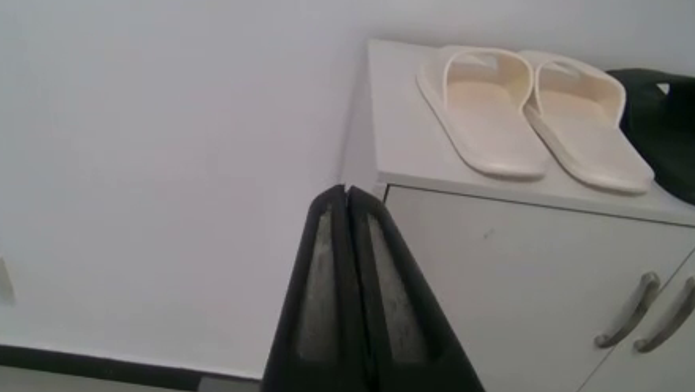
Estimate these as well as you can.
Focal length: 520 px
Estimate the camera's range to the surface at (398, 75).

447 millimeters.

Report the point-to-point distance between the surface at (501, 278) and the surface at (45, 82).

501 millimeters.

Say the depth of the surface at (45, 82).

538 millimeters.

